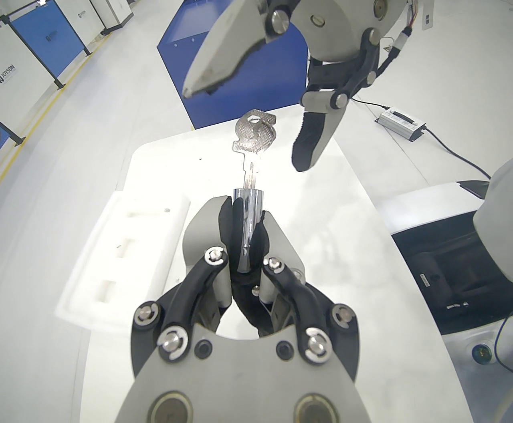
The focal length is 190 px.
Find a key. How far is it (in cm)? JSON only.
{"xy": [254, 136], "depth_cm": 11.6}
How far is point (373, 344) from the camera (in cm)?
27.1
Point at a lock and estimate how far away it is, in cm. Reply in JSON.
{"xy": [249, 200], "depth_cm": 11.1}
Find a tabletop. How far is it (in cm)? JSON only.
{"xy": [340, 240], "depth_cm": 35.9}
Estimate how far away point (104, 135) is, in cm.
189.3
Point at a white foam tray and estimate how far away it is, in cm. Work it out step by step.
Location: (78, 280)
Endpoints: (94, 330), (155, 195)
Size in the image = sqrt((155 - 94)**2 + (330 - 195)**2) = 148 px
Physical size ~ 29.0 cm
Distance from the camera = focal length * physical size / size in the image = 190 * 29.0 / 148 = 37.2 cm
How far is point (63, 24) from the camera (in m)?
3.034
